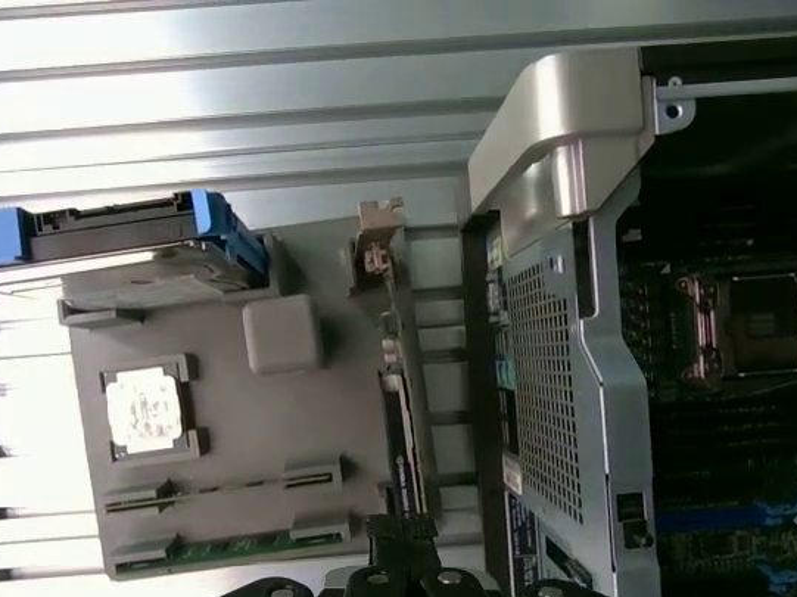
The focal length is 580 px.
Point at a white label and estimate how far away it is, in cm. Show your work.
Position in the image: (142, 397)
Opposite edges: (138, 371), (149, 449)
Span in the image = sqrt((149 - 138)^2 + (449 - 371)^2) = 79 px
Real span: about 4.8 cm
Depth = focal length * real span / span in the image = 580 * 4.8 / 79 = 35.2 cm
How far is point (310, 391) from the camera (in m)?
0.362
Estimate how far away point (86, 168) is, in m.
0.369
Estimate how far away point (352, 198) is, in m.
0.370
